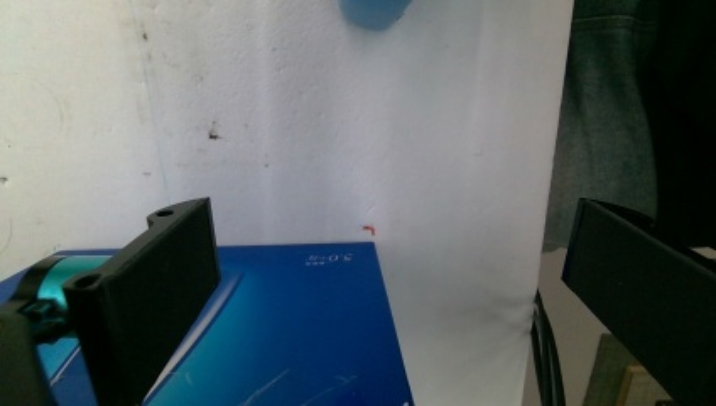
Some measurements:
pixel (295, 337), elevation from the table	4 in
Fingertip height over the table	6 in
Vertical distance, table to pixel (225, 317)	4 in
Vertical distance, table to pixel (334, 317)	4 in
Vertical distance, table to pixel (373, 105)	0 in
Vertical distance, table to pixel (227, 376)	5 in
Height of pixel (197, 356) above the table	5 in
